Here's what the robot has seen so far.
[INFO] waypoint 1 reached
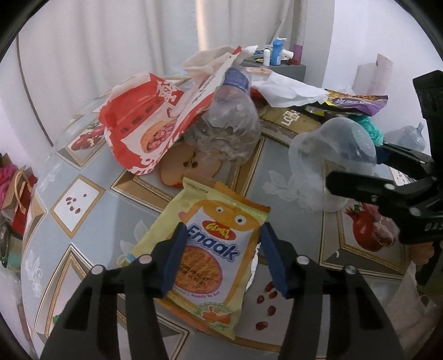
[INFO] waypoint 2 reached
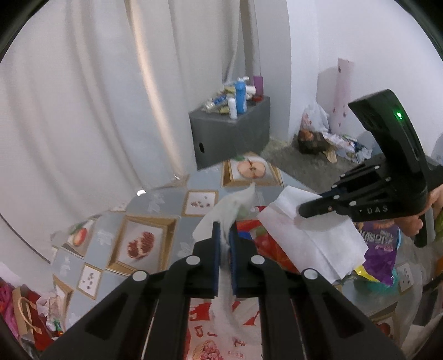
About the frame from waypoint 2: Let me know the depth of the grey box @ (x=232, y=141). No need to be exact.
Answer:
Approximately 87cm.
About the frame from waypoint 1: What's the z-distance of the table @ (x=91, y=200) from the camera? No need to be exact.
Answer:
Somewhere near 14cm.
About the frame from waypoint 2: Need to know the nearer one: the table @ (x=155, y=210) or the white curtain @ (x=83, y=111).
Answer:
I'd say the table.
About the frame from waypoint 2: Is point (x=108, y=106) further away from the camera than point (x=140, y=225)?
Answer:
Yep.
